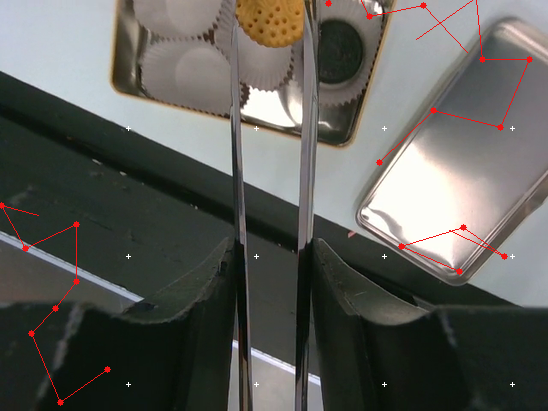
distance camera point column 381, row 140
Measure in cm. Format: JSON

{"estimate_cm": 28.3}

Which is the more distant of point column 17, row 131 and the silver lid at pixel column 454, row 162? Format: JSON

{"estimate": "point column 17, row 131"}

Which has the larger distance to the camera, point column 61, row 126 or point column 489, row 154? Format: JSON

{"estimate": "point column 61, row 126"}

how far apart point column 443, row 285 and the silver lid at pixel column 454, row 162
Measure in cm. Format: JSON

{"estimate_cm": 11.6}

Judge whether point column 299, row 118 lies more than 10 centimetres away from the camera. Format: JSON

{"estimate": true}

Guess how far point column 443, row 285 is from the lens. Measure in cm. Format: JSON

{"estimate_cm": 31.3}

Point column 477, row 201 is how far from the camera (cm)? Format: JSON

{"estimate_cm": 28.5}

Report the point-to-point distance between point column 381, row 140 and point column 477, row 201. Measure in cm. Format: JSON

{"estimate_cm": 9.9}

